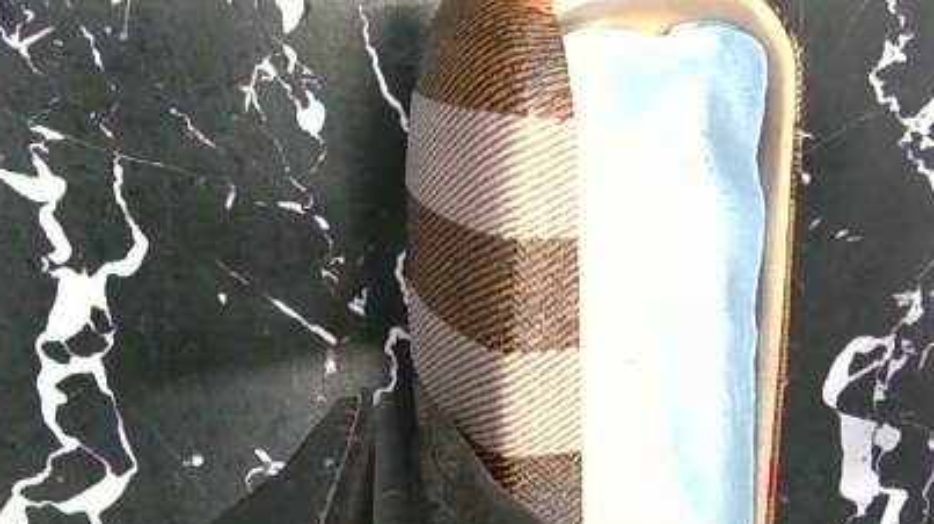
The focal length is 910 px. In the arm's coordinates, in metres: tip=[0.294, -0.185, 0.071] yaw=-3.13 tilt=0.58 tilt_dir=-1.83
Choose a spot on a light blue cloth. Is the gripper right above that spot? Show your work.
Light blue cloth: pixel (684, 221)
Spot straight below the gripper: (353, 312)
Gap right in the picture ≈ 0.070 m
Gap up in the picture ≈ 0.020 m
Picture right, in the arm's axes = (cos(yaw), sin(yaw)) = (cos(-3.13), sin(-3.13)) = (-1.000, -0.012)
Picture up, in the arm's axes = (-sin(yaw), cos(yaw)) = (0.012, -1.000)
Move = gap right · picture right + gap up · picture up = 0.070 · (-1.000, -0.012) + 0.020 · (0.012, -1.000) = (-0.070, -0.021) m
Goal = tip + move = (0.294, -0.185) + (-0.070, -0.021) = (0.224, -0.206) m
Distance to move = √((-0.070)² + (-0.021)²) = 0.073 m
Lined up (within 0.02 m)? 0.073 ≥ 0.02, so no
